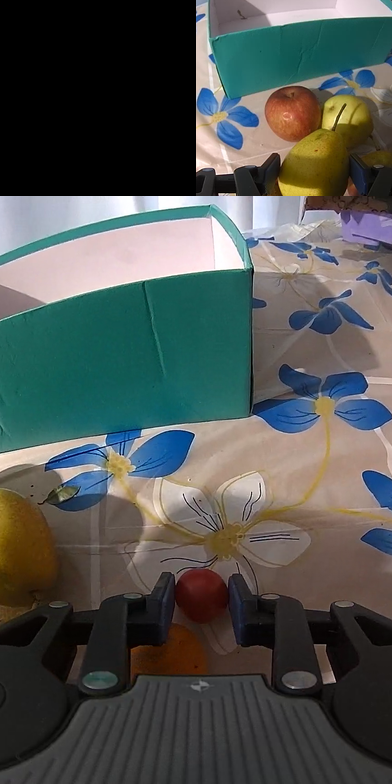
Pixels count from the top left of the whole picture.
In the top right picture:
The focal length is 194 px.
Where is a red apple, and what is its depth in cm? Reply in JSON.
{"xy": [292, 113], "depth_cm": 19.7}
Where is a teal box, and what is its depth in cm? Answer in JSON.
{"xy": [302, 56], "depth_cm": 24.4}
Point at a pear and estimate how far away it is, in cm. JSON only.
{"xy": [314, 170], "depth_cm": 12.0}
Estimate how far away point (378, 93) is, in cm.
30.3
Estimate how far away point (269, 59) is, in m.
0.224
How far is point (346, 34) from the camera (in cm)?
23.8
